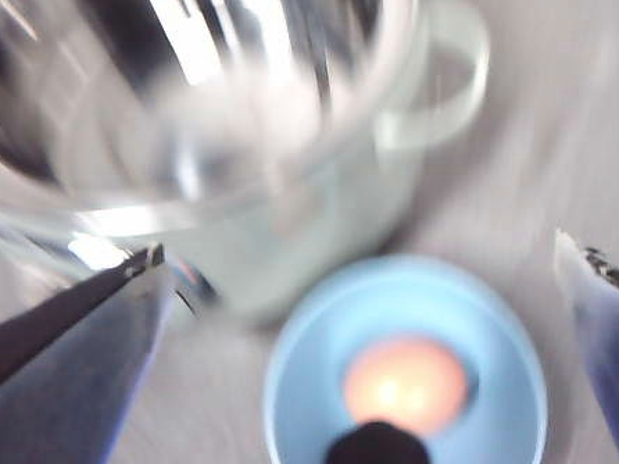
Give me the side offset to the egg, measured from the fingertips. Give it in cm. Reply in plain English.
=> Compared with the fingertips, the egg sits off to the side by 1.9 cm to the right.
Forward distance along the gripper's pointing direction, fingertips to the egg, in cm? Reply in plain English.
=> Looking down the gripper's axis, the fingertips are behind the egg by 12.4 cm.
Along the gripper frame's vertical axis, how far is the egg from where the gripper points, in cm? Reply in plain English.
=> The vertical component of the egg's offset from the gripper axis, in the wrist image, is 14.6 cm down.
